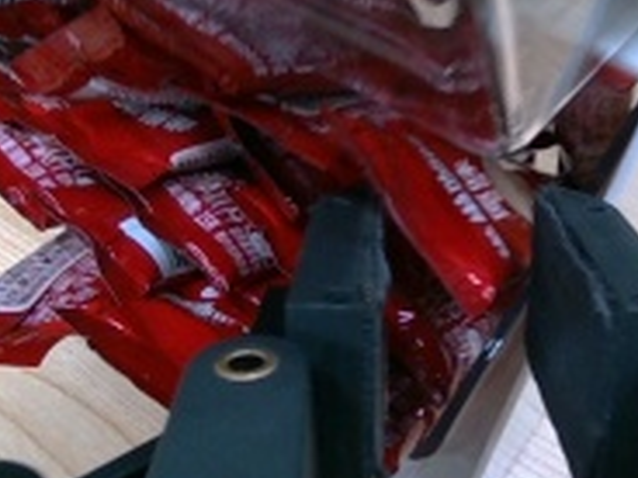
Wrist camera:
camera to the surface at [188, 244] distance pls
around 119 millimetres
Between the surface at [358, 129] and the surface at [22, 427], which is further from where the shot was taken?
the surface at [22, 427]
depth of the surface at [553, 462]
around 197 millimetres
Estimate, in the real 3D scene, the distance from the surface at [244, 19] to the surface at [112, 310].
around 48 millimetres
Estimate, in the real 3D scene, the distance from the surface at [553, 462] to the surface at [22, 427].
around 140 millimetres
how about the surface at [518, 320], is it farther than 200 millimetres from the camera
Answer yes or no.
no
